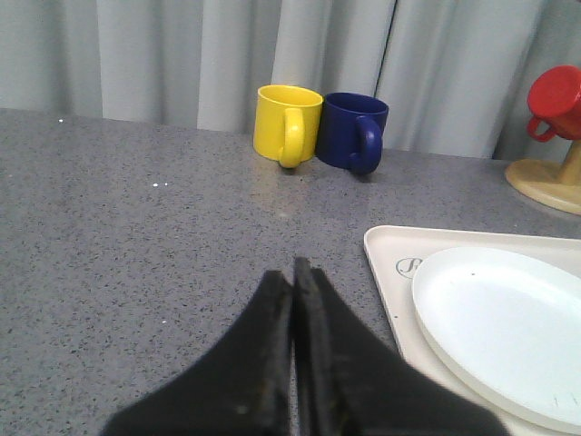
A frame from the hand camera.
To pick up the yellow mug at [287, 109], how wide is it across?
8.4 cm.
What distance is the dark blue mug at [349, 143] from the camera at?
58.2 cm.
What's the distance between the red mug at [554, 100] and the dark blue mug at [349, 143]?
24.1 cm.
